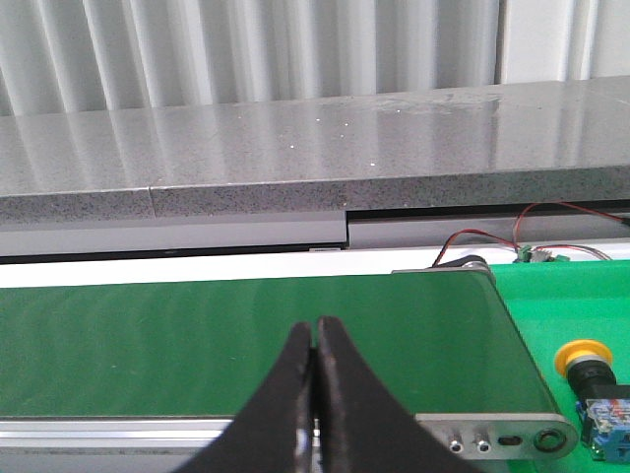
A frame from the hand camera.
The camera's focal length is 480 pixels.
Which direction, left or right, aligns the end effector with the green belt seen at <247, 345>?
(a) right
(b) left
b
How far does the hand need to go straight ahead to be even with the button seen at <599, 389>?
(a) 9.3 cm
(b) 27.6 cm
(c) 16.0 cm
c
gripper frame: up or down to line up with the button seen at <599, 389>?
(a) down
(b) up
a
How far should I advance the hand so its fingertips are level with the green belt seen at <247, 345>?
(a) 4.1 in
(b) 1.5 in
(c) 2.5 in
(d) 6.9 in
d
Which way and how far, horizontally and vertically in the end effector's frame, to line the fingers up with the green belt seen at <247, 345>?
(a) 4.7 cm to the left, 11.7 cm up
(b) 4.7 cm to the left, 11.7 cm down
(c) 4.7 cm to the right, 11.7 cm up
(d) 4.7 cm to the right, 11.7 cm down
b
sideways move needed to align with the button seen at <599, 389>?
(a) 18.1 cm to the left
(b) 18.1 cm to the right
b
